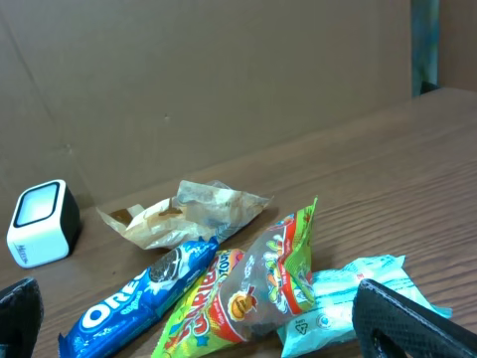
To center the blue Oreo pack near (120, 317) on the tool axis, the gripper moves 0.074 m left and 0.181 m down.
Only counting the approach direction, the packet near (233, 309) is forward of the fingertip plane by 0.115 m.
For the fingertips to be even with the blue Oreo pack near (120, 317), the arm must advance 0.154 m.
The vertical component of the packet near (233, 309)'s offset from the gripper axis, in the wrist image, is 0.128 m down.
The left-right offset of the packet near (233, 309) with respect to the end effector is 0.028 m right.
